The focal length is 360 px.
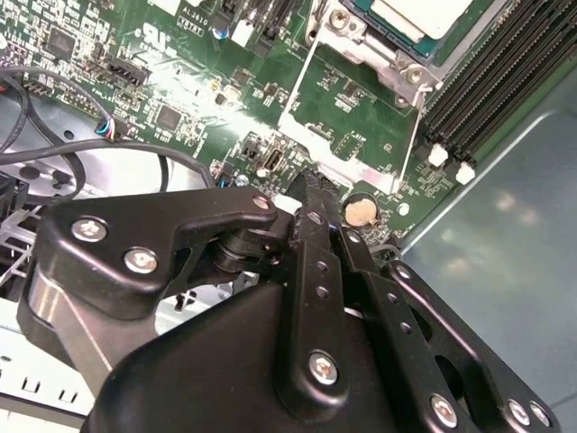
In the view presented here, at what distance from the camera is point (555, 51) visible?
0.562 ft

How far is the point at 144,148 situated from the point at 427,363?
173 millimetres

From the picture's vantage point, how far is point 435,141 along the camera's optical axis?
0.613 feet

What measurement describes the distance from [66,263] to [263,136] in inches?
5.73

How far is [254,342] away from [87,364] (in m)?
0.030

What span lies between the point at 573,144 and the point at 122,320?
195mm

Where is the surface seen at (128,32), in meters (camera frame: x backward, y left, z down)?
(-0.168, 0.075, -0.086)

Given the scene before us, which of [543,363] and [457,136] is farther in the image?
[457,136]

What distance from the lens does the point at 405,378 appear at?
0.070 meters

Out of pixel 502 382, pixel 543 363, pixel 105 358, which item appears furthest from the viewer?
pixel 543 363

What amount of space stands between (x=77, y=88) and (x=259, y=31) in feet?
0.319

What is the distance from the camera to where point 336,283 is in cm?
8.9

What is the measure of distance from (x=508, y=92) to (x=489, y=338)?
0.123 metres

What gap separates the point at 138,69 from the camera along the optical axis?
177 millimetres

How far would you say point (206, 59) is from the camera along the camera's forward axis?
6.89 inches

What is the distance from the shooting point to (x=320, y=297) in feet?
0.265

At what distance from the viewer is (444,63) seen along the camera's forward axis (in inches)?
6.85

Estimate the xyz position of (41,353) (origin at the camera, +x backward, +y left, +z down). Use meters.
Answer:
(-0.173, 0.120, 0.068)

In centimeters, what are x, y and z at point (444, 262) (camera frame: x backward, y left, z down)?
(-20.0, -8.9, 2.6)

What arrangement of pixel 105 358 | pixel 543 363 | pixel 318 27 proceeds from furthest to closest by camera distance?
pixel 318 27, pixel 543 363, pixel 105 358

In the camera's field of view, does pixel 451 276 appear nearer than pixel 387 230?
Yes

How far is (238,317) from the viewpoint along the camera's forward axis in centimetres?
7.2

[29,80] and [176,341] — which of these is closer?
[176,341]
